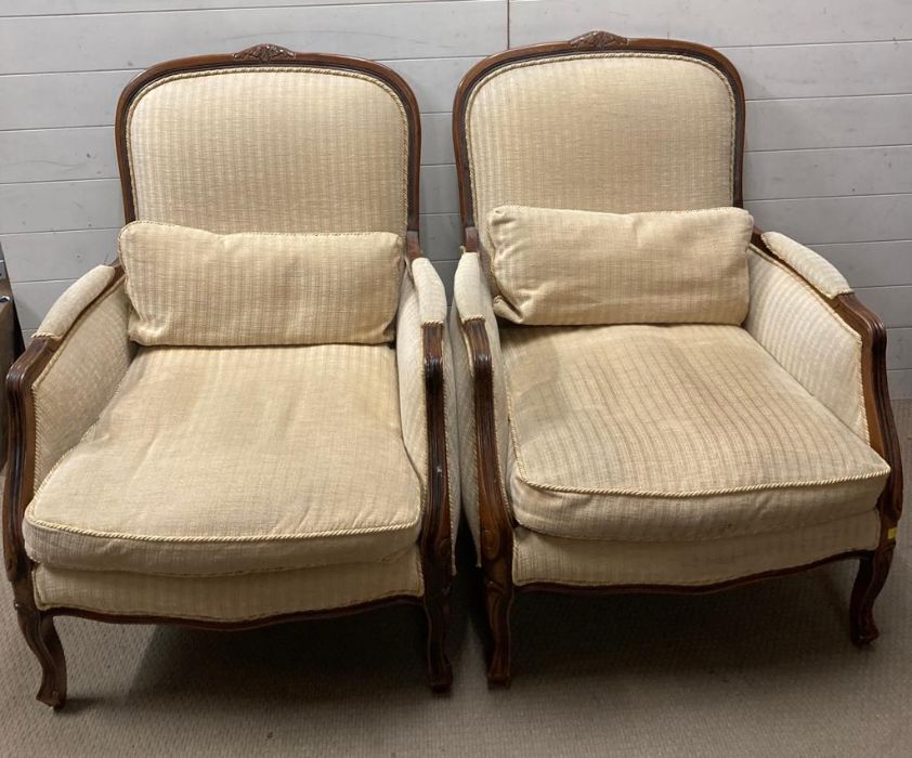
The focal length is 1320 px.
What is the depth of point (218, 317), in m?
2.42
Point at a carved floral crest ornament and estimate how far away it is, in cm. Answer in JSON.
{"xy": [599, 40], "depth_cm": 255.9}
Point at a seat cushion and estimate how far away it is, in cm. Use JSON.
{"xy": [235, 466], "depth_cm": 210.8}
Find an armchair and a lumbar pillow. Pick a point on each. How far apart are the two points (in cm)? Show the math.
Armchair: pixel (258, 407), depth: about 227.3 cm
Lumbar pillow: pixel (260, 286), depth: about 241.5 cm
Difference across the image: about 21.9 cm
Depth difference = 241.5 - 227.3 = 14.2 cm
Straight-line distance = sqrt(difference across the image^2 + depth difference^2) = sqrt(21.9^2 + 14.2^2) = 26.1 cm
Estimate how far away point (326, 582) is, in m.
2.10
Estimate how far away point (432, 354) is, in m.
2.11
